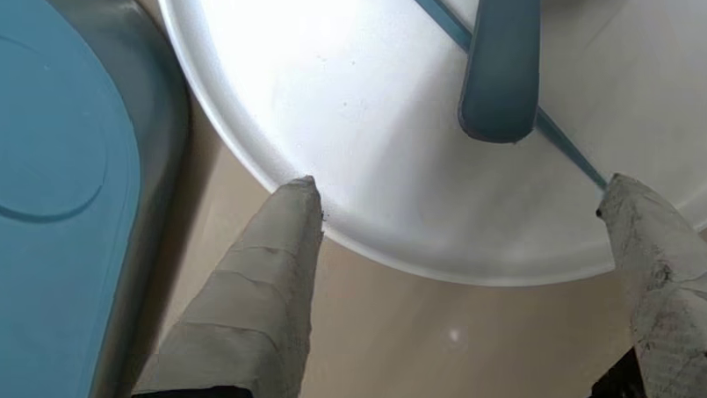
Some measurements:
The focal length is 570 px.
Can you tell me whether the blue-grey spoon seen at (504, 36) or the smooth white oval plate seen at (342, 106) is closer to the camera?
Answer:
The blue-grey spoon is closer.
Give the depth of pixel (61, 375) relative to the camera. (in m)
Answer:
Depth: 0.282 m.
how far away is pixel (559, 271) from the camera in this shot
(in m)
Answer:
About 0.233 m from the camera.
